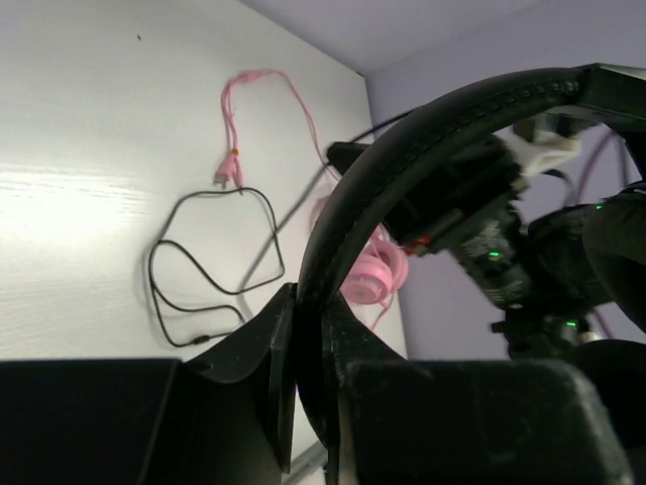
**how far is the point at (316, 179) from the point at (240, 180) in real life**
0.195 meters

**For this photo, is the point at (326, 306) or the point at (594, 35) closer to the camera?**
The point at (326, 306)

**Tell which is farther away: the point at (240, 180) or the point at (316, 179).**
The point at (316, 179)

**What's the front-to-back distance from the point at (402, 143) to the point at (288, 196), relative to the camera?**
0.538 meters

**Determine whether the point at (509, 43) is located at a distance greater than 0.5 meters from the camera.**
Yes

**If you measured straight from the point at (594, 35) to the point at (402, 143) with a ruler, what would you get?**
0.843 meters

